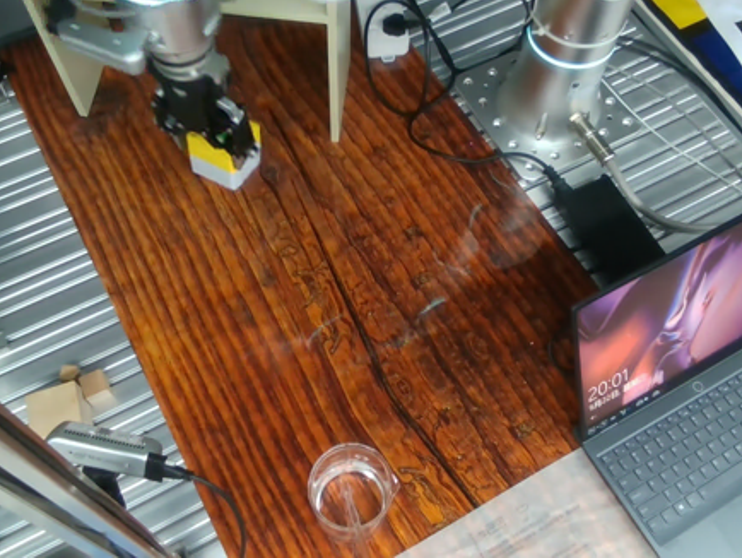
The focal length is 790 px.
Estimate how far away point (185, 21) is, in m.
0.75
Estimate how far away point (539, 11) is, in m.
1.05
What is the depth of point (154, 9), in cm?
72.9
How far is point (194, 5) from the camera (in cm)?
74.5
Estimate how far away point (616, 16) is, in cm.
100.6
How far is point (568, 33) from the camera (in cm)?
102.9
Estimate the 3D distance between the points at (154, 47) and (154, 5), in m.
0.06
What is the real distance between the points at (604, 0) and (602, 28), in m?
0.05
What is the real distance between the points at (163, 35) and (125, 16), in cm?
3.9
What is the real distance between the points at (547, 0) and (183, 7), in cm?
50.1
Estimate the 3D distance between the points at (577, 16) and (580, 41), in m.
0.04
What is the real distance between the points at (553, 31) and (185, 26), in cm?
51.3
